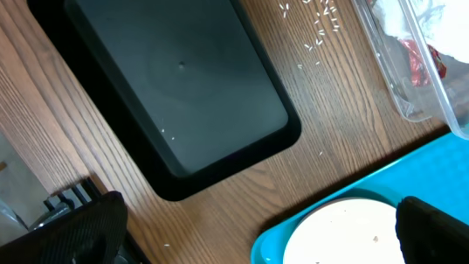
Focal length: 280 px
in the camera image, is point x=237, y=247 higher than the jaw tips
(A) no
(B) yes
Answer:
(A)
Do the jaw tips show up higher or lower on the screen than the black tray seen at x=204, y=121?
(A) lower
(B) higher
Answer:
(A)
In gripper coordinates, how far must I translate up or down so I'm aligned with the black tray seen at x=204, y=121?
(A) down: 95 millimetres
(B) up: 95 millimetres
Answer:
(A)
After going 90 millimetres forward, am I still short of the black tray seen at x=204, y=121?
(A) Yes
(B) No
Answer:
(A)
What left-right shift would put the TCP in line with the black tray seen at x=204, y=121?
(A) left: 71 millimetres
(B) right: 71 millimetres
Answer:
(A)
